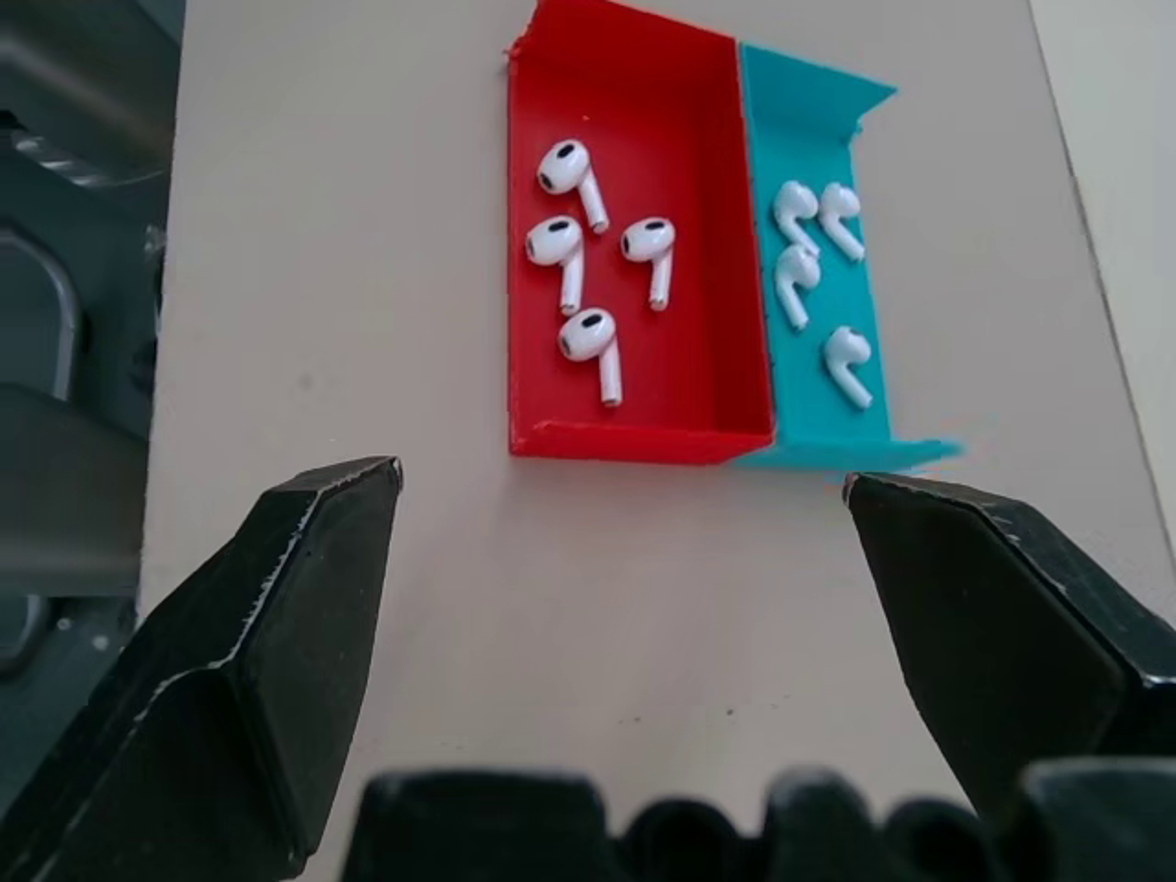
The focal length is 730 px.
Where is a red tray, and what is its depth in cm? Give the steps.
Position in the image: (627, 81)
Opposite edges: (509, 232), (753, 230)
Size in pixels = sqrt((753 - 509)**2 + (232 - 230)**2) = 244 px
Physical size ~ 7.9 cm
Depth = focal length * physical size / size in pixels = 730 * 7.9 / 244 = 23.6 cm
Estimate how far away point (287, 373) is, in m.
0.202
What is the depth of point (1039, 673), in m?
0.067
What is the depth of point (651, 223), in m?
0.242
